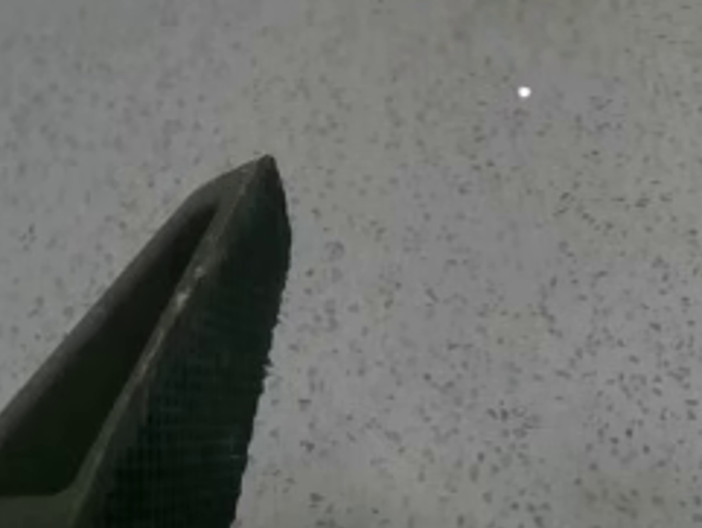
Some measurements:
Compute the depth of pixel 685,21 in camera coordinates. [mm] 421 millimeters.
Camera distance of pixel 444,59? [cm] 43.1 centimeters.
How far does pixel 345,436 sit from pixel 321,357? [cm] 3.3 centimeters.
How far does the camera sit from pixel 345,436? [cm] 30.6 centimeters.
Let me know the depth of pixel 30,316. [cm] 36.6 centimeters.
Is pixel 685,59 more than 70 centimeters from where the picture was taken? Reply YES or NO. NO.
